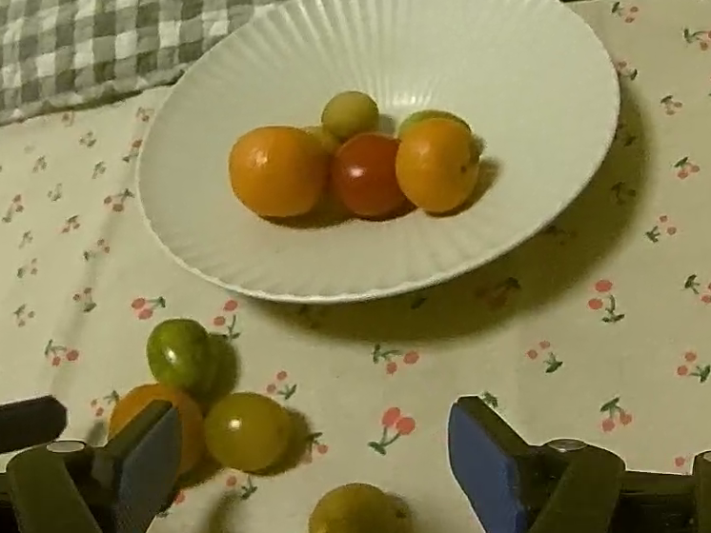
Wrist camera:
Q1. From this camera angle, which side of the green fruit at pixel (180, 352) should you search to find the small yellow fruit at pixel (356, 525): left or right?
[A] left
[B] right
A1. [B]

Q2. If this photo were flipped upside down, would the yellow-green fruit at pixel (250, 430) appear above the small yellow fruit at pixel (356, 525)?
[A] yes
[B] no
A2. [B]

